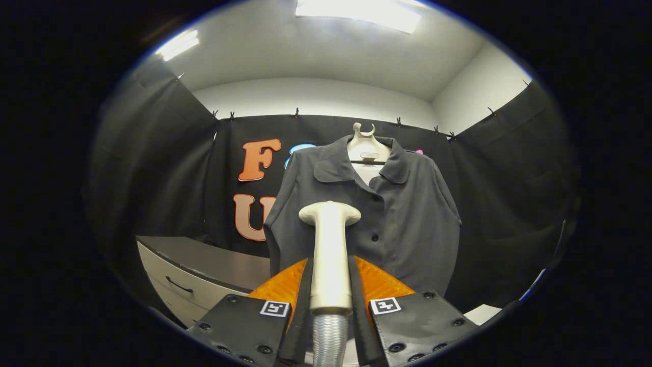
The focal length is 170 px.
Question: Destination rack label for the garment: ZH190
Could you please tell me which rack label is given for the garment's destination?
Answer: ZH190

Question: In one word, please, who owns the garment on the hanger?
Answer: Unknown

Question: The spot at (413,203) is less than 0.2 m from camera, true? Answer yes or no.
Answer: No.

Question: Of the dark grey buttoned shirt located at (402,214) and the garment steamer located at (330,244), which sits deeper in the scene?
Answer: The dark grey buttoned shirt.

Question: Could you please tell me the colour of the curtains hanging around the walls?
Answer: Black

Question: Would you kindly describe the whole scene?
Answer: A gripper holds a cream-coloured steamer head with a ribbed hose in front of a dark grey buttoned garment on a white hanger. Black curtains are clipped up around the space, with large decorative letters on the back one. A low cabinet with a dark top stands on the left, and bright lights shine from the ceiling.

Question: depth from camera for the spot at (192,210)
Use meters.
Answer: 0.831 m.

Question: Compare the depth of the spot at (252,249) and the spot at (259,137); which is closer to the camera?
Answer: The spot at (252,249).

